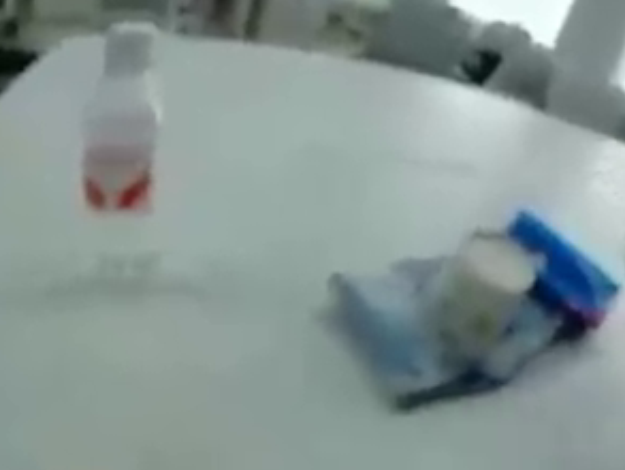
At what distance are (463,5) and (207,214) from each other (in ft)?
14.093

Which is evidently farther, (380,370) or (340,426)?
(380,370)

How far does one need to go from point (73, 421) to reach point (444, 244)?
37.3 centimetres

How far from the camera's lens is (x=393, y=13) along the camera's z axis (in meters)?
2.108

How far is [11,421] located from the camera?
0.201 meters

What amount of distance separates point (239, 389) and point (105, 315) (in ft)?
0.356

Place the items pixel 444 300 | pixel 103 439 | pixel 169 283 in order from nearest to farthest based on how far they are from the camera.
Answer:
pixel 103 439, pixel 444 300, pixel 169 283

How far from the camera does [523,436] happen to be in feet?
0.877

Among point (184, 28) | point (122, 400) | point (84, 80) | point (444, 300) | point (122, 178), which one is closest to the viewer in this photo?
point (122, 400)

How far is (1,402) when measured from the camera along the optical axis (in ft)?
0.686

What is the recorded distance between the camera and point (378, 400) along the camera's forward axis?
10.77 inches

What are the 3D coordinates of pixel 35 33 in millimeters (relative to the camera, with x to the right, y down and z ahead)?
(-2238, -1688, 2887)

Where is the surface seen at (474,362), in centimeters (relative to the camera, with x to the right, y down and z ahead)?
(11.6, 9.0, 30.3)

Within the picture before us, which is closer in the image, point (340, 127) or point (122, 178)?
point (122, 178)

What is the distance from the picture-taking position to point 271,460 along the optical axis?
225 mm

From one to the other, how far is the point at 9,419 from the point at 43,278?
0.395 feet

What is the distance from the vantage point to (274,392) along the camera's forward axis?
0.865ft

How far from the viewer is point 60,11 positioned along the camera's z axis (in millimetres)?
3065

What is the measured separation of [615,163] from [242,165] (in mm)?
1153

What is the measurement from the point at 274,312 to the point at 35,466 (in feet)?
0.632

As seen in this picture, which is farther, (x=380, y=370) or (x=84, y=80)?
(x=84, y=80)

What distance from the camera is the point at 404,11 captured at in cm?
209.8

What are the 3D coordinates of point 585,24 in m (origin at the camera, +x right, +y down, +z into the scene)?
(1.779, -1.529, 2.464)
